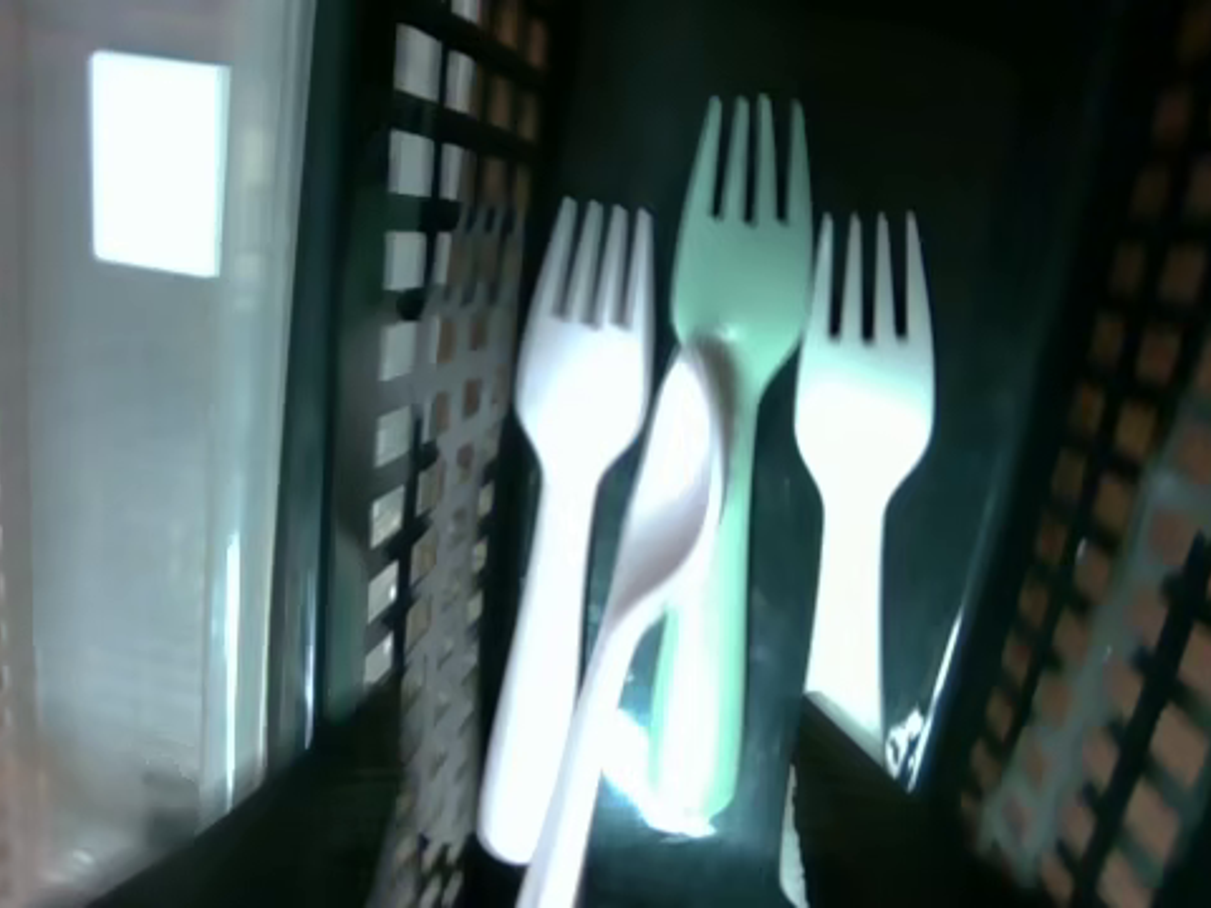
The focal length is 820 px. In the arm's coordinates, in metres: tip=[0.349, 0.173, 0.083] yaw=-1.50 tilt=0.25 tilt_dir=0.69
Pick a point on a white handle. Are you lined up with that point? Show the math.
White handle: pixel (543, 657)
Going straight down, the gripper lands at: (646, 537)
Error right in the image ~ -0.022 m
Error up in the image ~ -0.030 m
Image right, in the arm's axes = (cos(yaw), sin(yaw)) = (cos(-1.50), sin(-1.50)) = (0.071, -0.997)
Image up, in the arm's axes = (-sin(yaw), cos(yaw)) = (0.997, 0.071)
Move = error right * image right + error up * image up = -0.022 * (0.071, -0.997) + (-0.030) * (0.997, 0.071) = (-0.031, 0.020) m
Goal = tip + move = (0.349, 0.173) + (-0.031, 0.020) = (0.318, 0.193) m
Distance to move = sqrt((-0.031)**2 + 0.020**2) = 0.037 m
Lined up (within 0.02 m)? 0.037 >= 0.02, so no
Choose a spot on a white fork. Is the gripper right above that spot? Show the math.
White fork: pixel (589, 329)
Going straight down, the gripper lands at: (646, 537)
Error right in the image ~ -0.012 m
Error up in the image ~ 0.042 m
Image right, in the arm's axes = (cos(yaw), sin(yaw)) = (cos(-1.50), sin(-1.50)) = (0.071, -0.997)
Image up, in the arm's axes = (-sin(yaw), cos(yaw)) = (0.997, 0.071)
Move = error right * image right + error up * image up = -0.012 * (0.071, -0.997) + 0.042 * (0.997, 0.071) = (0.041, 0.015) m
Goal = tip + move = (0.349, 0.173) + (0.041, 0.015) = (0.390, 0.188) m
Distance to move = sqrt(0.041**2 + 0.015**2) = 0.044 m
Lined up (within 0.02 m)? 0.044 >= 0.02, so no
